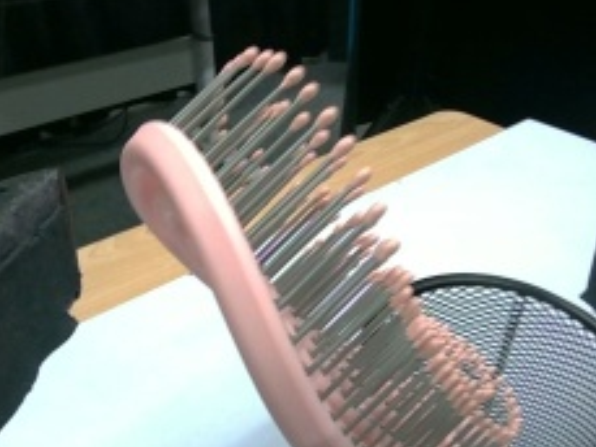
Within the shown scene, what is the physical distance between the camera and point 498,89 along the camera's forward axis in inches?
49.94

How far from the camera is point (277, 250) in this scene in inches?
3.37

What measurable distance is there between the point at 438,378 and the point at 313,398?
0.03 meters

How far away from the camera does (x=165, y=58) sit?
67.09 inches

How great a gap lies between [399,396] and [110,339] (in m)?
0.26

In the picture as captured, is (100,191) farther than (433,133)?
Yes

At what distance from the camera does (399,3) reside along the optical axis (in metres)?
1.40

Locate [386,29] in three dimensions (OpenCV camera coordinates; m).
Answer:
(0.226, -0.496, 1.441)

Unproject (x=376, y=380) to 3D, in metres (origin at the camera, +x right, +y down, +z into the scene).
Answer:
(0.013, 0.026, 0.094)

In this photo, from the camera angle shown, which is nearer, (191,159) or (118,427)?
(191,159)

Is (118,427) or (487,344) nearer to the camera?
(487,344)

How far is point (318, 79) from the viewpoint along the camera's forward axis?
2419mm

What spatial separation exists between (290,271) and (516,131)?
529 millimetres

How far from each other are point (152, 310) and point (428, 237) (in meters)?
0.20

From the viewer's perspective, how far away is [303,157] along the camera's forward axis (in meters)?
0.08

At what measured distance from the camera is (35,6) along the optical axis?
5.128 feet

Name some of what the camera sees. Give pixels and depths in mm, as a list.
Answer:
- brush (191,211): 78 mm
- cup (586,357): 198 mm

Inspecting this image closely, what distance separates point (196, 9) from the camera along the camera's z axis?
5.488 ft
